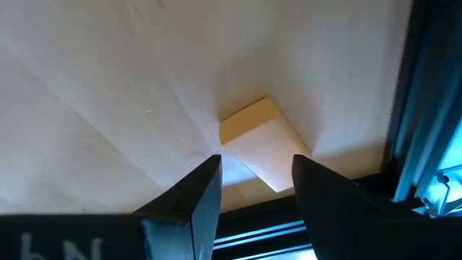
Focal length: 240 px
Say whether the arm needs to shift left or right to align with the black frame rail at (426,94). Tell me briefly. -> Right, I think.
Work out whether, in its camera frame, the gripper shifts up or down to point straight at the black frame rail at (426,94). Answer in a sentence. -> Go up to aim at the black frame rail at (426,94).
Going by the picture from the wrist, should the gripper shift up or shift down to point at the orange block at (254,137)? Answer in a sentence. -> Move up in the image.
